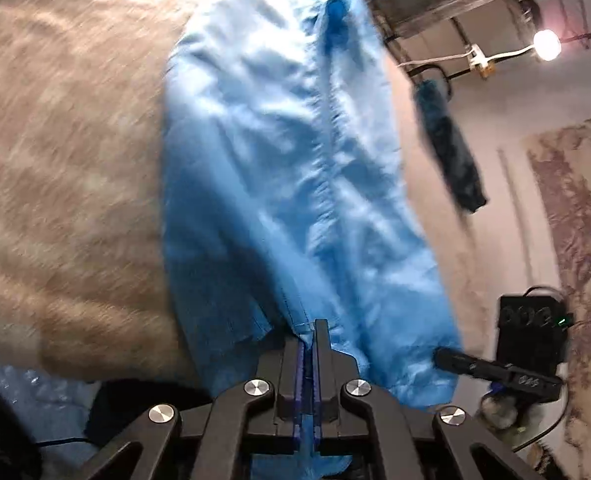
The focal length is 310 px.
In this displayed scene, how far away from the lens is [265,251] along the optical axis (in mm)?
138

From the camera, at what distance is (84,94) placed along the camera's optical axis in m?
0.139

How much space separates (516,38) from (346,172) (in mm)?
1815

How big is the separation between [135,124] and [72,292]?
4.08 inches

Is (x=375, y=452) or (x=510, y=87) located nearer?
(x=375, y=452)

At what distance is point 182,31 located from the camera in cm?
18.9

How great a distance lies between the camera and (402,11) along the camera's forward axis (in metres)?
0.786

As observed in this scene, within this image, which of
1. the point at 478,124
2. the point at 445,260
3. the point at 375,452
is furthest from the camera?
the point at 478,124

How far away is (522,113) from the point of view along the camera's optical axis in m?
1.248

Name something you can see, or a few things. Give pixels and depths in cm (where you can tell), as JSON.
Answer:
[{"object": "beige plaid blanket", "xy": [33, 145]}, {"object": "shiny blue pinstriped garment", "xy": [285, 175]}, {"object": "dark cloth", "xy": [449, 155], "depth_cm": 62.6}, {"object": "lamp", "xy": [546, 44]}]

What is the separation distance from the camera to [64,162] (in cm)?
13.0

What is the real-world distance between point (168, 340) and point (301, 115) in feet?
0.609

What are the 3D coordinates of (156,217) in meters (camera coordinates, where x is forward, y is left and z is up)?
(0.162, 0.079, 0.013)

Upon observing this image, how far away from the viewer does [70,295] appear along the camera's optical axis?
0.392ft

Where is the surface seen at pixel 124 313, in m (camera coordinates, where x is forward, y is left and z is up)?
(0.138, 0.088, -0.037)

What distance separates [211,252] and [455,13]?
117.5cm

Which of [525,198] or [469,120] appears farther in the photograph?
[469,120]

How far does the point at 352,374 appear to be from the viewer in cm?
8.6
